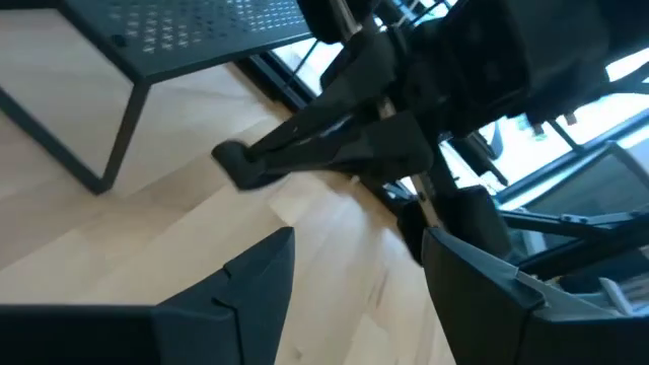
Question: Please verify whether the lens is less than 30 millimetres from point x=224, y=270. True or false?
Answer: False

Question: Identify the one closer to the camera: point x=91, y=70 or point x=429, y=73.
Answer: Point x=429, y=73 is the nearer one.

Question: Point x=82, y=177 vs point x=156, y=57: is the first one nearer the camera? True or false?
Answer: False

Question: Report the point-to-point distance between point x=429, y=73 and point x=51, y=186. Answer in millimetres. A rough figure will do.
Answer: Straight line: 319 millimetres.

